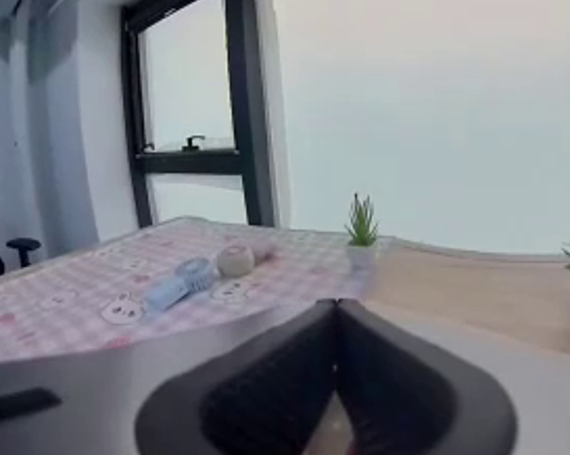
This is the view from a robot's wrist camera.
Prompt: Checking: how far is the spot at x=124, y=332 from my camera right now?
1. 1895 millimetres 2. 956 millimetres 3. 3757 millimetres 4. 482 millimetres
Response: 4. 482 millimetres

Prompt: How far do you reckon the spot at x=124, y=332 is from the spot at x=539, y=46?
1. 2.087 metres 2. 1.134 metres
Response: 2. 1.134 metres

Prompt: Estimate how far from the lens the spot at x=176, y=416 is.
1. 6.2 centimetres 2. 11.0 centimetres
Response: 1. 6.2 centimetres

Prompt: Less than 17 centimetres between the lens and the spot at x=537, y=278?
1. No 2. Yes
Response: 1. No

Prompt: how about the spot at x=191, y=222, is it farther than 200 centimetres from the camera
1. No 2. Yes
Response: 1. No

